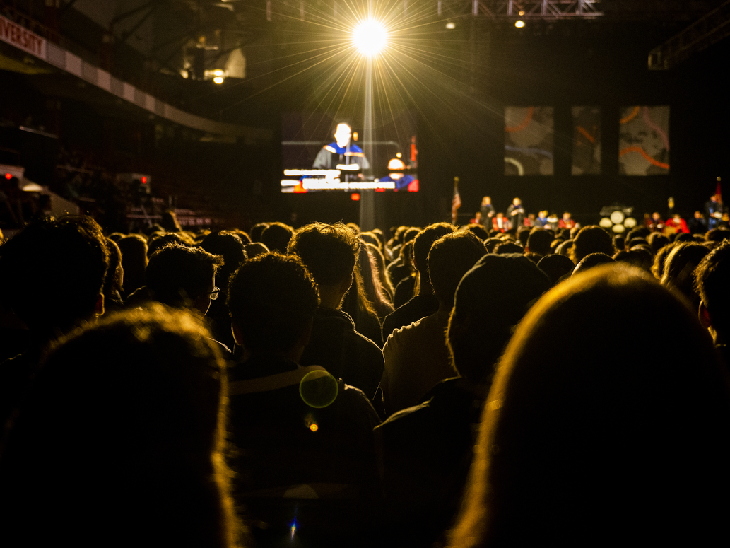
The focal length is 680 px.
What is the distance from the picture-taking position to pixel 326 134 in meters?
24.3

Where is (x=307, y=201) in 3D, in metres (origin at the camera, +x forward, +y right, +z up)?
(26.56, -2.24, 2.85)

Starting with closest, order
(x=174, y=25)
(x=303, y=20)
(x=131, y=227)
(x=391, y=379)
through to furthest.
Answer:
(x=391, y=379)
(x=131, y=227)
(x=303, y=20)
(x=174, y=25)

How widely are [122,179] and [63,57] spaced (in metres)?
6.57

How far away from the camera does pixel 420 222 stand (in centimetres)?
2388

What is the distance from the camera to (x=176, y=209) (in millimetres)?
25084

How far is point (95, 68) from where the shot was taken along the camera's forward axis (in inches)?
740

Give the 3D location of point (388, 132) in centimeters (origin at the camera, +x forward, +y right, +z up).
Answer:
(2400, 82, 498)

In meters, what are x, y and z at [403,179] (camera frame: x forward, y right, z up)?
(23.78, 1.32, 3.28)

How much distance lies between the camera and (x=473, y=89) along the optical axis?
20.6m

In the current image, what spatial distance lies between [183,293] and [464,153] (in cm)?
2081

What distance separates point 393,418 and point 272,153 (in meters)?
29.9

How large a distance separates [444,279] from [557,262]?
158cm

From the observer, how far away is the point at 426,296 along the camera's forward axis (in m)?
3.60

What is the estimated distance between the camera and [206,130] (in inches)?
1123

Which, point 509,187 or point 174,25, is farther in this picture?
point 174,25

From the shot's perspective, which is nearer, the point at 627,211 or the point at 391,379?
the point at 391,379

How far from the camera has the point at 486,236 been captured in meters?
7.65

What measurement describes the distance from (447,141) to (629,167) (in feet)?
19.3

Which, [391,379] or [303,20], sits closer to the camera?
[391,379]

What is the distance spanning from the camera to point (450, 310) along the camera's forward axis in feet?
9.21

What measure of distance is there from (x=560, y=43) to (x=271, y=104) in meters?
12.7

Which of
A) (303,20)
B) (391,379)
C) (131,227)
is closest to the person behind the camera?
(391,379)
